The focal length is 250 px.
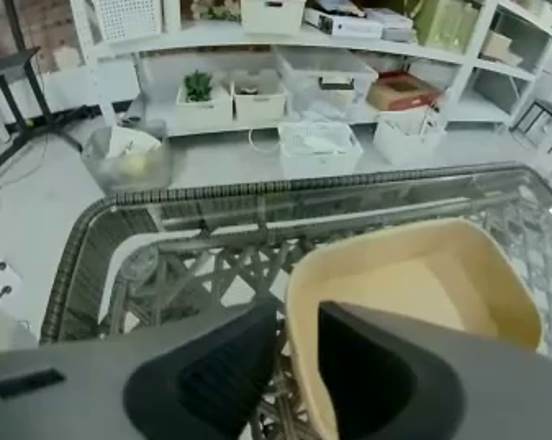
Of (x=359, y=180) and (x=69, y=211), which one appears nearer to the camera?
(x=359, y=180)

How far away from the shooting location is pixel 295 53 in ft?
3.861

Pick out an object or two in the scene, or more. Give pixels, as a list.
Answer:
- container [418,290]

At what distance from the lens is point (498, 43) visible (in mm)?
939

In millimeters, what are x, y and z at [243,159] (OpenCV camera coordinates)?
(-172, -311, 1247)

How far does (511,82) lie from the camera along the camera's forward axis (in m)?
1.413

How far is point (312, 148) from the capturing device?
3.748 ft

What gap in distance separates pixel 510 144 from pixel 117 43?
9.131 feet

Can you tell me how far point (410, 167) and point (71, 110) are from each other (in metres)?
2.210

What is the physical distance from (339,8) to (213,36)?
1.926 ft

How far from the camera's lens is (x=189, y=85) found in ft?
3.654

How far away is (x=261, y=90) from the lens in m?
1.255

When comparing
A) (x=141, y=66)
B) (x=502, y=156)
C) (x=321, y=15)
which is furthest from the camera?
(x=502, y=156)

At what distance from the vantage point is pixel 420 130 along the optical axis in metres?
1.302

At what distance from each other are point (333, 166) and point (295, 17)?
62.4cm

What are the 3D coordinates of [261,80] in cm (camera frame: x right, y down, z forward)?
(-9.1, -77.0, 123.6)

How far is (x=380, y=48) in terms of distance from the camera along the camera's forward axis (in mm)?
917

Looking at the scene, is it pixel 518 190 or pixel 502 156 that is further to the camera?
pixel 502 156
